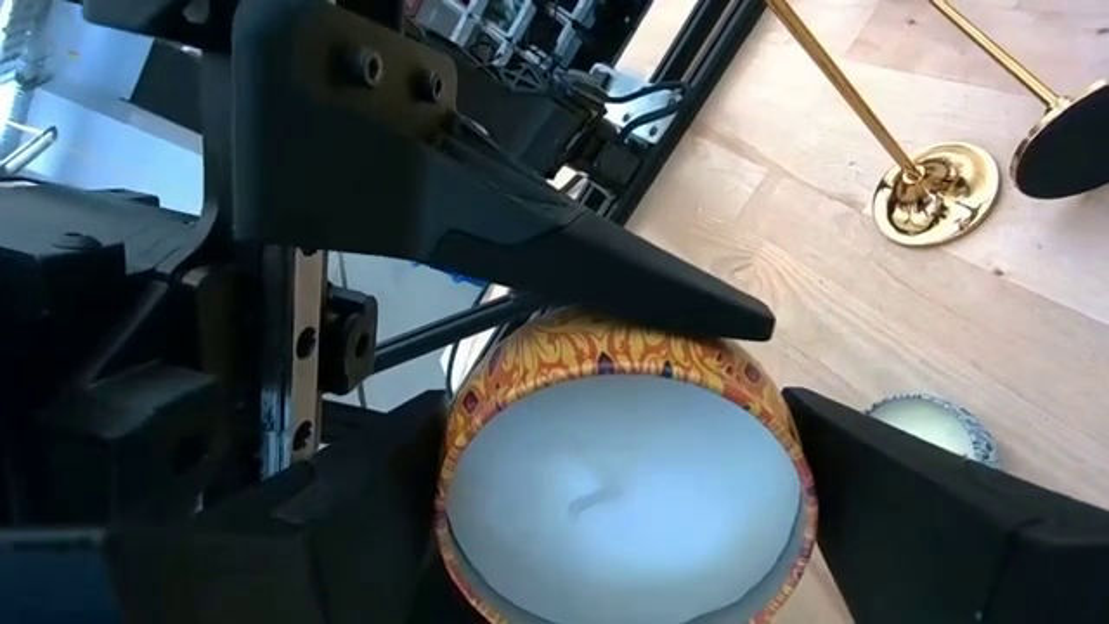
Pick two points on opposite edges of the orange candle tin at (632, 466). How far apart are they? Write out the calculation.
Physical span ~ 5.6 cm
Edge pixels: (442, 466), (806, 466)
Span in the image = 806 - 442 = 364 px
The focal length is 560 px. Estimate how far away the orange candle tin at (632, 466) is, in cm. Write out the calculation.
Distance = focal length * physical span / span in the image = 560 * 5.6 / 364 = 8.6 cm
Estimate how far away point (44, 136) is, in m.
3.60
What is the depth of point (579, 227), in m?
0.08
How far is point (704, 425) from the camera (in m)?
0.09
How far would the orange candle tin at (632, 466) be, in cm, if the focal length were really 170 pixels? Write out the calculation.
Distance = focal length * physical span / span in the image = 170 * 5.6 / 364 = 2.6 cm
